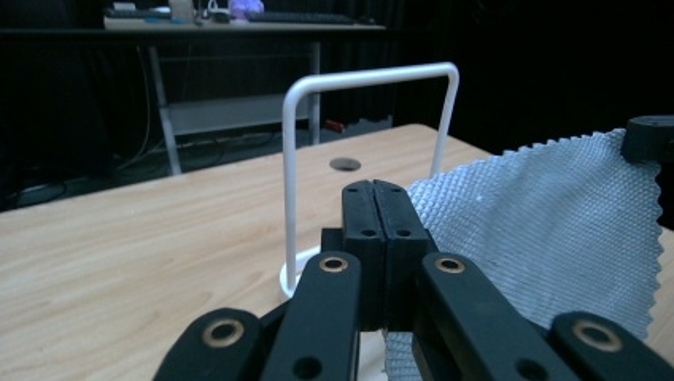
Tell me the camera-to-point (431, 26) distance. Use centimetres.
Point (431, 26) appears at a camera distance of 139.3 centimeters.
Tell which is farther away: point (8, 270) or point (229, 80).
From the camera's viewpoint, the farther of point (8, 270) and point (229, 80) is point (229, 80).
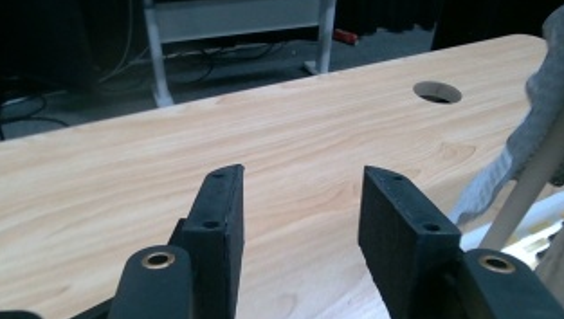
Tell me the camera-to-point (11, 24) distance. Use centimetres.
Point (11, 24) appears at a camera distance of 136.1 centimeters.
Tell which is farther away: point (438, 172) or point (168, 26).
From the camera's viewpoint, the farther of point (438, 172) and point (168, 26) is point (168, 26).
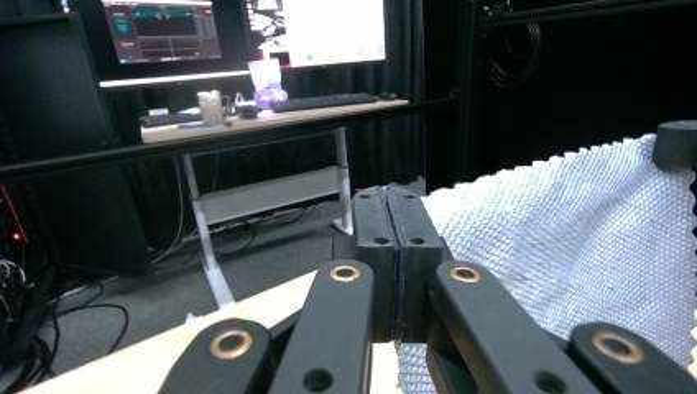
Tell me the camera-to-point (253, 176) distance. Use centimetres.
Point (253, 176) appears at a camera distance of 201.5 centimeters.
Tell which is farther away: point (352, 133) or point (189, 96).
From the camera's viewpoint, the farther of point (352, 133) and point (189, 96) is point (352, 133).
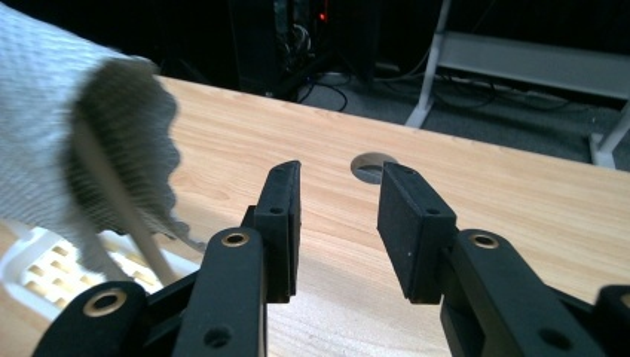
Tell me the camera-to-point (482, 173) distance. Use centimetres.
Point (482, 173) appears at a camera distance of 31.1 centimeters.
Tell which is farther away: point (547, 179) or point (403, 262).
From the camera's viewpoint, the farther of point (547, 179) and point (403, 262) is point (547, 179).
